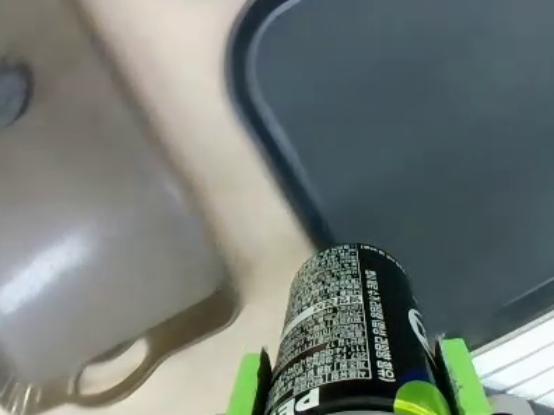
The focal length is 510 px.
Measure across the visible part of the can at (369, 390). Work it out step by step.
Actual span ≈ 4.2 cm
Endpoints: (267, 396), (438, 386)
Span in pixels = sqrt((438 - 267)^2 + (396 - 386)^2) = 171 px
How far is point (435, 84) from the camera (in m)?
0.29
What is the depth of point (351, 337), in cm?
12.7
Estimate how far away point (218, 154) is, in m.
0.32
